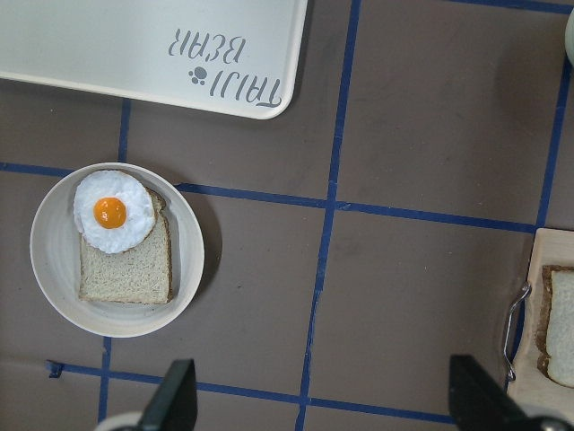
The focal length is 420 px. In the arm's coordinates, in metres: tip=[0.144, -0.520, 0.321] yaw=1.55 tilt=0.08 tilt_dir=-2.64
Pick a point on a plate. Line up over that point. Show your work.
Plate: at (55, 237)
Going straight down, the gripper lands at: (311, 253)
Gap right in the image ≈ -0.299 m
Gap up in the image ≈ 0.026 m
Image right, in the arm's axes = (cos(yaw), sin(yaw)) = (cos(1.55), sin(1.55)) = (0.021, 1.000)
Image up, in the arm's axes = (-sin(yaw), cos(yaw)) = (-1.000, 0.021)
Move = gap right * image right + gap up * image up = -0.299 * (0.021, 1.000) + 0.026 * (-1.000, 0.021) = (-0.032, -0.298) m
Target = tip + move = (0.144, -0.520) + (-0.032, -0.298) = (0.112, -0.818) m
Length of the move = sqrt((-0.032)^2 + (-0.298)^2) = 0.300 m
Lined up to begin with (within 0.02 m)? 0.300 >= 0.02, so no
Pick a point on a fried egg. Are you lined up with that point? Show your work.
Fried egg: at (114, 215)
Going straight down, the gripper lands at: (311, 253)
Gap right in the image ≈ -0.216 m
Gap up in the image ≈ 0.051 m
Image right, in the arm's axes = (cos(yaw), sin(yaw)) = (cos(1.55), sin(1.55)) = (0.021, 1.000)
Image up, in the arm's axes = (-sin(yaw), cos(yaw)) = (-1.000, 0.021)
Move = gap right * image right + gap up * image up = -0.216 * (0.021, 1.000) + 0.051 * (-1.000, 0.021) = (-0.056, -0.215) m
Target = tip + move = (0.144, -0.520) + (-0.056, -0.215) = (0.088, -0.735) m
Length of the move = sqrt((-0.056)^2 + (-0.215)^2) = 0.222 m
Lined up (within 0.02 m)? 0.222 >= 0.02, so no
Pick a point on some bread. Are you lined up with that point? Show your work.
Bread: at (554, 336)
Going straight down, the gripper lands at: (311, 253)
Gap right in the image ≈ 0.265 m
Gap up in the image ≈ -0.094 m
Image right, in the arm's axes = (cos(yaw), sin(yaw)) = (cos(1.55), sin(1.55)) = (0.021, 1.000)
Image up, in the arm's axes = (-sin(yaw), cos(yaw)) = (-1.000, 0.021)
Move = gap right * image right + gap up * image up = 0.265 * (0.021, 1.000) + (-0.094) * (-1.000, 0.021) = (0.100, 0.263) m
Target = tip + move = (0.144, -0.520) + (0.100, 0.263) = (0.244, -0.257) m
Length of the move = sqrt(0.100^2 + 0.263^2) = 0.281 m
Lined up (within 0.02 m)? 0.281 >= 0.02, so no
